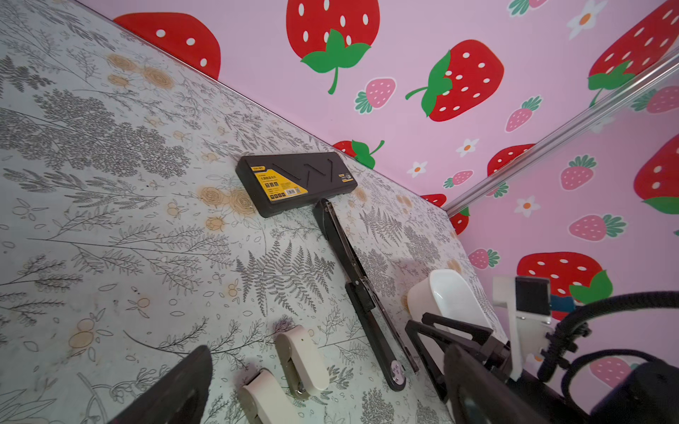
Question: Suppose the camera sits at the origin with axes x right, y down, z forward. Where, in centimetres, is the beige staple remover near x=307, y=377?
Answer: [-2.1, 14.2, 23.3]

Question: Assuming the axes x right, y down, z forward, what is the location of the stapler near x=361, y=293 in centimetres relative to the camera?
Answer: [4.8, 10.1, 35.8]

